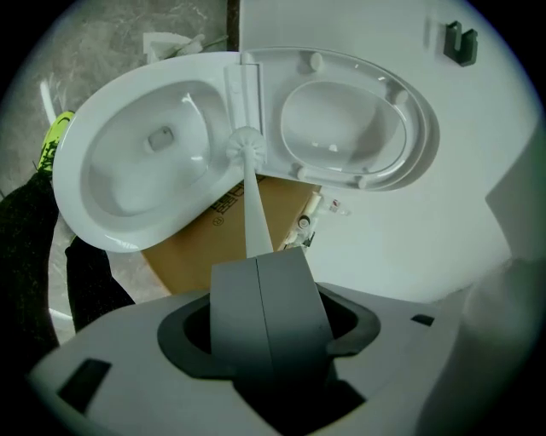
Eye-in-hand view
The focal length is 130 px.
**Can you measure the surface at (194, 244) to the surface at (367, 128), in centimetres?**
60.6 cm

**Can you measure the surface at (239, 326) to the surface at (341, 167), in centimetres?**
48.0 cm

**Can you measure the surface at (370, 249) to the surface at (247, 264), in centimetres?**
96.5 cm

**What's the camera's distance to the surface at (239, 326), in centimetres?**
6.2 cm

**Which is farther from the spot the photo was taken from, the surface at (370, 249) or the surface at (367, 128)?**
the surface at (370, 249)

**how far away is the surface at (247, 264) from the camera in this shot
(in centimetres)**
9.1 cm

